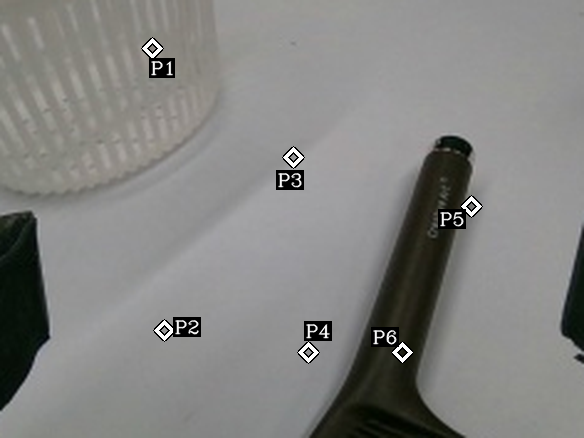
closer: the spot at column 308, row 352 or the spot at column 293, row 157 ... the spot at column 308, row 352
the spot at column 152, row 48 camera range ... 20.4 cm
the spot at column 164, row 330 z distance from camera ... 18.2 cm
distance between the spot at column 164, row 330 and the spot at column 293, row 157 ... 9.9 cm
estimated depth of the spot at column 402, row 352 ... 16.2 cm
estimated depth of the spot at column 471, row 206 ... 22.0 cm
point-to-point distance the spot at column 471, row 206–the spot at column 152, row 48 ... 14.0 cm
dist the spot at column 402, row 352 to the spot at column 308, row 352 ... 3.2 cm
